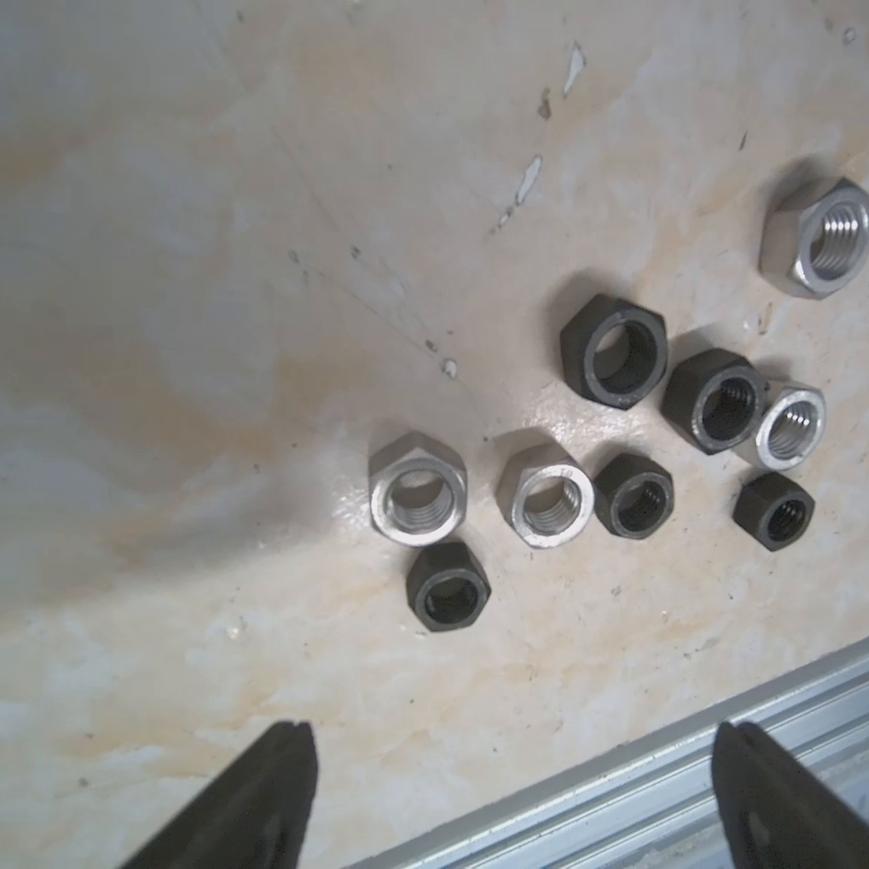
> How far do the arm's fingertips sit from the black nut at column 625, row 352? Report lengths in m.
0.088
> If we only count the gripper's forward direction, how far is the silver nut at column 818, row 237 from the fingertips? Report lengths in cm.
7.6
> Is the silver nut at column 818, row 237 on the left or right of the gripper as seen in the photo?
right
